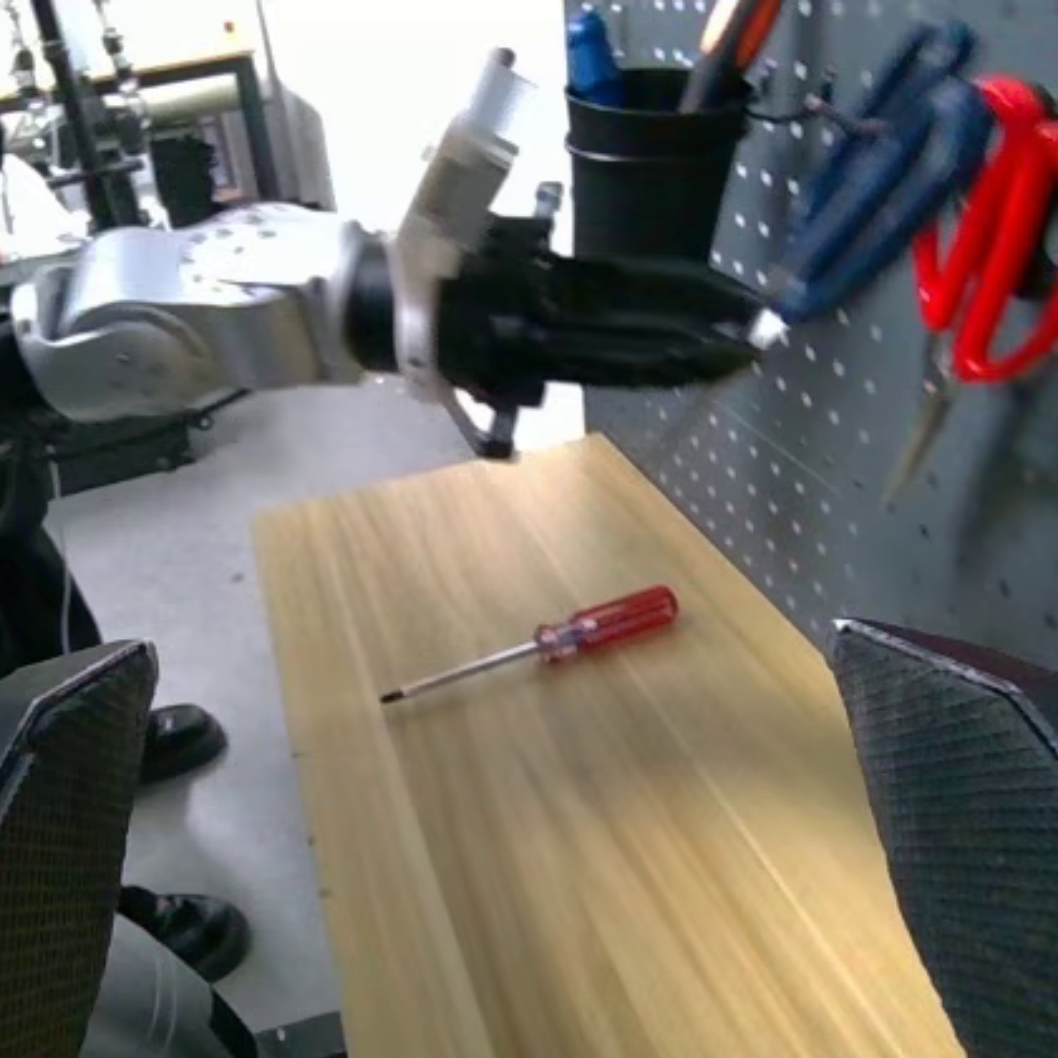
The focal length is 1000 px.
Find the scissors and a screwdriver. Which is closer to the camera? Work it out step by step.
Scissors: at (1049, 157), depth ≈ 27.6 cm
Screwdriver: at (651, 610), depth ≈ 57.3 cm
Depths: 27.6 < 57.3
Answer: scissors
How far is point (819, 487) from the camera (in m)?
0.493
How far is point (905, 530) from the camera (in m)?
0.431
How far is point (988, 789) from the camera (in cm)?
7.6
